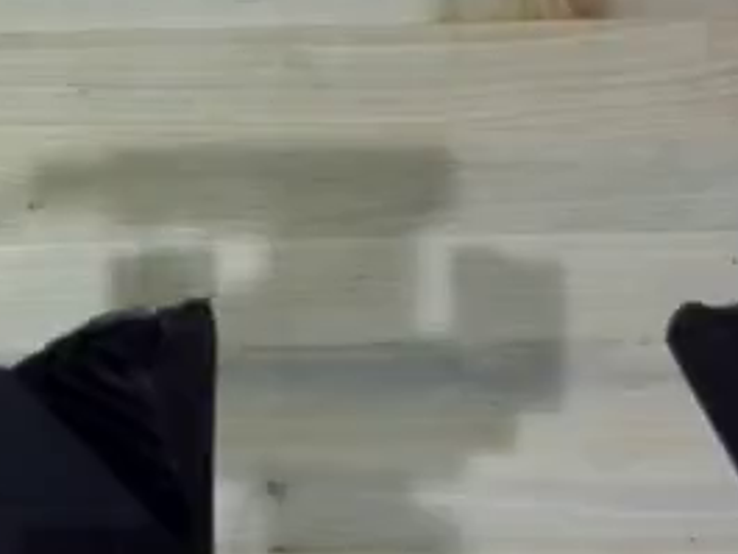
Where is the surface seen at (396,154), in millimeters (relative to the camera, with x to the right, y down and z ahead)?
(11, -53, 443)

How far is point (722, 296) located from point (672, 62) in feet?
0.337

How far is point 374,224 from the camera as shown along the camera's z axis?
0.443m

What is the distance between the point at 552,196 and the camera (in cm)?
45.3

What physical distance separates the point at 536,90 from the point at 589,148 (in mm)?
34

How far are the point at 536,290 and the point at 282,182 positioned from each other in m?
0.119

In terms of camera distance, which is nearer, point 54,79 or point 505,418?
point 54,79

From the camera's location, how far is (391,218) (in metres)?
0.444

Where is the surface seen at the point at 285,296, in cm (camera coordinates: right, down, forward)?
(-3.7, 0.8, 44.0)

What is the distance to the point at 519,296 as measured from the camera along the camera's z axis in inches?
17.85

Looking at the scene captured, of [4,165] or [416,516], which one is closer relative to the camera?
[4,165]

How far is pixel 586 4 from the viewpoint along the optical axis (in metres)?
0.451

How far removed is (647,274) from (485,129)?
9.3 cm

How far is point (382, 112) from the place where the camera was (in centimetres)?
44.2

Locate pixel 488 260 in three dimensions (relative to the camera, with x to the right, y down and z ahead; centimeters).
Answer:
(5.0, -0.7, 45.1)

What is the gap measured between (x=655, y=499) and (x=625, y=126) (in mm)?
162

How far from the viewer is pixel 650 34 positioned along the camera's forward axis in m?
0.456

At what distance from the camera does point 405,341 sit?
0.448 meters

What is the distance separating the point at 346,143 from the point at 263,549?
18.0 cm

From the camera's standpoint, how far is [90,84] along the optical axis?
42.4 centimetres
